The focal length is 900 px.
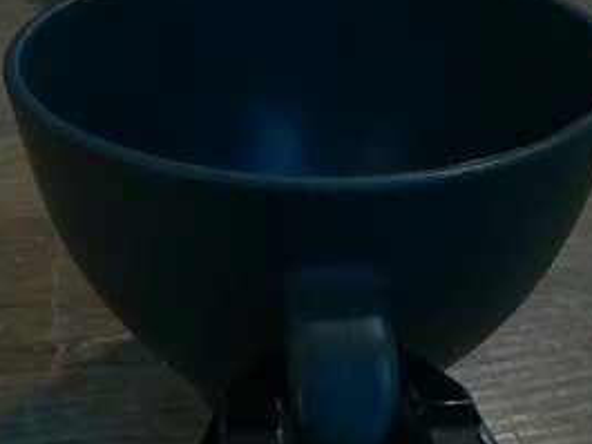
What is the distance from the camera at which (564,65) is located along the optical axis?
0.16m

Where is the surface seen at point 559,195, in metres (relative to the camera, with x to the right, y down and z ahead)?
(0.034, -0.003, 0.118)

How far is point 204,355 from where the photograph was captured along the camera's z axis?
0.410ft

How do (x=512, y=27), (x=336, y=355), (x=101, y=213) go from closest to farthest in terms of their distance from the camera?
(x=336, y=355) < (x=101, y=213) < (x=512, y=27)

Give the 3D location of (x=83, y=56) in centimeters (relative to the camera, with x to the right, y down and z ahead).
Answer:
(-4.0, -3.1, 16.6)

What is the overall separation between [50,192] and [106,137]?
4.4 centimetres

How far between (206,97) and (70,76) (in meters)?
0.04

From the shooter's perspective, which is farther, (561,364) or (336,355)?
(561,364)

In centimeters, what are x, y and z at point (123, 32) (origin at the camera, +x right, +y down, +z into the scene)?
(-3.4, -3.7, 17.5)

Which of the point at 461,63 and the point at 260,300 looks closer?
the point at 260,300

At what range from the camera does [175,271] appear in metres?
0.11

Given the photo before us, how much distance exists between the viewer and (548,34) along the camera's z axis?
0.534 ft

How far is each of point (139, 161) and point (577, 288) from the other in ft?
0.46

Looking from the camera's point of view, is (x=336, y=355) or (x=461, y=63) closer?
(x=336, y=355)

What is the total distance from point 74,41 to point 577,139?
9.3 cm

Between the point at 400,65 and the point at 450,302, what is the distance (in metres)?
0.09

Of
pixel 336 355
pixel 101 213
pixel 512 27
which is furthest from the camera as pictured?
pixel 512 27

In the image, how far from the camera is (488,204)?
0.353 ft

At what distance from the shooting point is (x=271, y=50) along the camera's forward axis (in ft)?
0.63

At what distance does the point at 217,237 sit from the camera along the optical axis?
0.11 m

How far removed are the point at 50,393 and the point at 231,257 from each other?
8.6 cm

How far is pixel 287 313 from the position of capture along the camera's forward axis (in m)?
0.10

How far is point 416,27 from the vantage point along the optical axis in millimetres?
186
